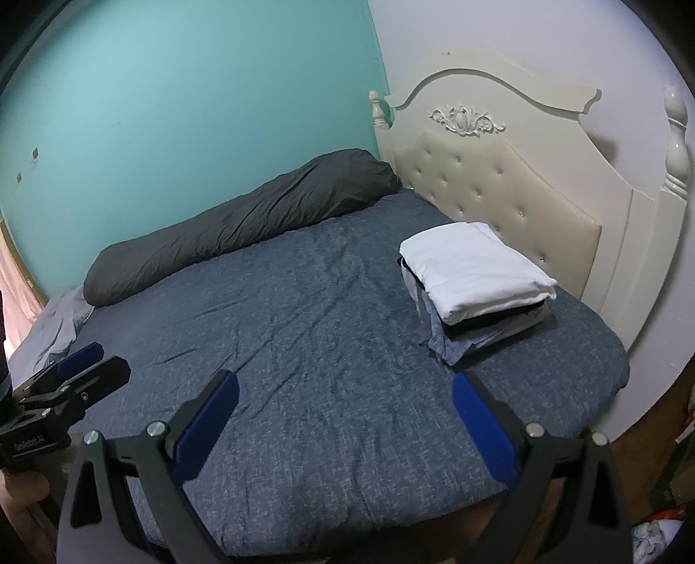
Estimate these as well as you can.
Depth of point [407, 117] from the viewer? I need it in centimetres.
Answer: 92.8 centimetres.
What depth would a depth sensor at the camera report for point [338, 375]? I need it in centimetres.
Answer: Estimated at 55.9 centimetres.
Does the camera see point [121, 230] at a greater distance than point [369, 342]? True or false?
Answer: true
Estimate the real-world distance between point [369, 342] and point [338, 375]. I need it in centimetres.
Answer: Roughly 10.7 centimetres in a straight line.
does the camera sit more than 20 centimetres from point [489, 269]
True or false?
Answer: true
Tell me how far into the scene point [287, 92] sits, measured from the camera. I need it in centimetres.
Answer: It's roughly 101.4 centimetres from the lens.
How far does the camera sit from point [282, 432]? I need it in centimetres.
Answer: About 47.0 centimetres from the camera.
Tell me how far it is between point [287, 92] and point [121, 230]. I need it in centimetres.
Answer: 118.4 centimetres or so.
